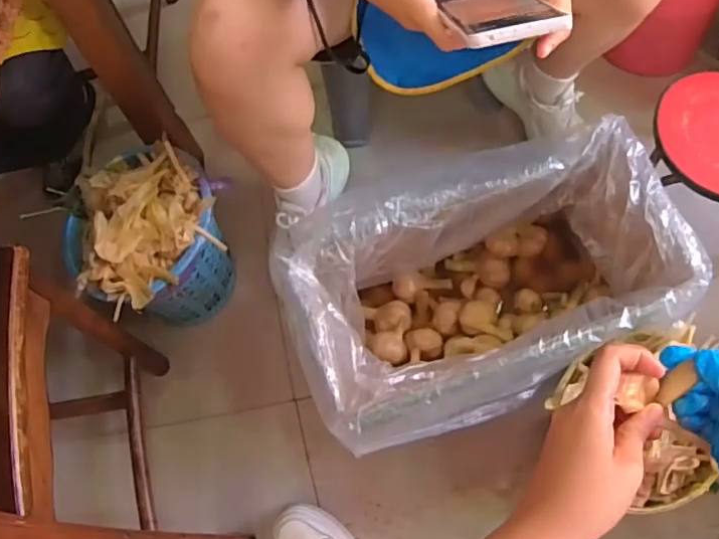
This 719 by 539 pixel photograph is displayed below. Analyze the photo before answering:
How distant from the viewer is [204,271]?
890 mm

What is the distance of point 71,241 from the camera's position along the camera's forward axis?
2.822ft

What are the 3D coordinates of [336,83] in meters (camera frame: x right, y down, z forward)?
(-0.043, -0.312, 1.013)

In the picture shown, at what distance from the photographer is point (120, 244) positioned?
78.3 cm

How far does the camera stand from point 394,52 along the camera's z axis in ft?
2.45

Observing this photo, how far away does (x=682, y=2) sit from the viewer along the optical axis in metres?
0.81

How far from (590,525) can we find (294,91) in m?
0.54

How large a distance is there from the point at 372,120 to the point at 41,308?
2.109ft

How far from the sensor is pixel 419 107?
3.416 feet

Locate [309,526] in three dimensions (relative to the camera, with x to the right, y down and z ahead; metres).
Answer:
(-0.079, 0.351, 0.793)

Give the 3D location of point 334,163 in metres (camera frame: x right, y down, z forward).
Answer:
(-0.040, -0.164, 0.956)

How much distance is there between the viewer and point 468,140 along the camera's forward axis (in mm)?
1042

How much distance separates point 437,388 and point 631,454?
29.5cm

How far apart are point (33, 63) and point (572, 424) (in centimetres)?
78.9

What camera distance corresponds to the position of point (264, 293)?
997 mm

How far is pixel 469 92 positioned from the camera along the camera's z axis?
1.02 meters
